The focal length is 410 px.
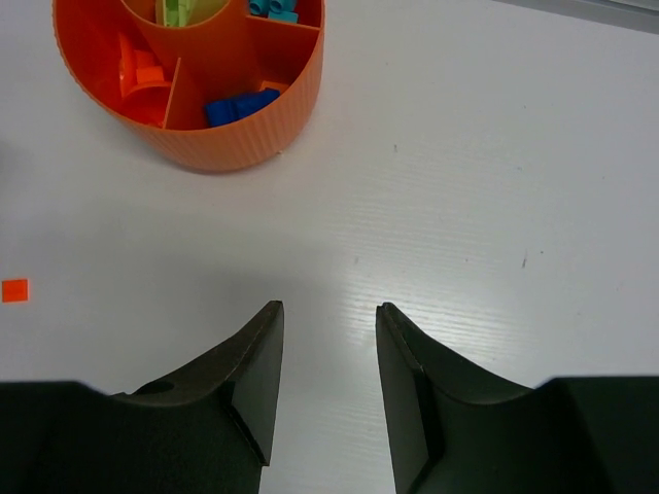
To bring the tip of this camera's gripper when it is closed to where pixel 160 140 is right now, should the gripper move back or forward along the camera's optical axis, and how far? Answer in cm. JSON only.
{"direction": "forward", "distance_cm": 8.0}

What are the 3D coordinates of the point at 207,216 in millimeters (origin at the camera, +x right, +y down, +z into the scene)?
(-98, -27, 305)

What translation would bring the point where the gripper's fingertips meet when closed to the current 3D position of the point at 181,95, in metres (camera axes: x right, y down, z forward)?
(-0.085, -0.110, 0.079)

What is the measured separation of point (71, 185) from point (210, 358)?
281 millimetres

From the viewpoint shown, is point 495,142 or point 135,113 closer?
point 135,113

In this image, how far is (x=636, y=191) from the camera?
0.32 metres

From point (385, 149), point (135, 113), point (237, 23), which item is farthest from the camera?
point (385, 149)

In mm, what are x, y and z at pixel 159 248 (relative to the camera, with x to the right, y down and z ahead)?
(-132, -3, 300)

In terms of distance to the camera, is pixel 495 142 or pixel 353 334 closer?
pixel 353 334

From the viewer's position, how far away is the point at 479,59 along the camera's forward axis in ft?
1.08

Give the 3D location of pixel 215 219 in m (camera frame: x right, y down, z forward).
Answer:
(-0.091, -0.024, 0.305)

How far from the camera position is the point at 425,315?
0.30m

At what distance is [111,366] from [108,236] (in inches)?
3.76

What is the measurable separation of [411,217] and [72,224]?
0.26 metres

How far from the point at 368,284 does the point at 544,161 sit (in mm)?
174

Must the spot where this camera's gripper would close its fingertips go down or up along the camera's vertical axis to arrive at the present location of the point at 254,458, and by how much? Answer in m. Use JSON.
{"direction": "down", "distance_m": 0.025}

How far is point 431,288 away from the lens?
307 millimetres

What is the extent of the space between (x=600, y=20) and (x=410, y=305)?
0.29m

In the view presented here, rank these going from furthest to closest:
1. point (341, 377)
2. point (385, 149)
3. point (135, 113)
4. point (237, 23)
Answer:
point (385, 149) → point (341, 377) → point (135, 113) → point (237, 23)

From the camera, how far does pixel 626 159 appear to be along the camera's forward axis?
327mm

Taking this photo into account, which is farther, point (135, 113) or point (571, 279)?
point (571, 279)

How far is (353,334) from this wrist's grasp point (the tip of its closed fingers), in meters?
0.16

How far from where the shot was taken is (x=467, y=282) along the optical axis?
1.015ft

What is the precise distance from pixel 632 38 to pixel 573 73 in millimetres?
63

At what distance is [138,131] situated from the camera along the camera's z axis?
22.3 cm

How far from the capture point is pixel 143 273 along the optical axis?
0.977 feet

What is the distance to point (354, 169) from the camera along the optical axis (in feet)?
1.03
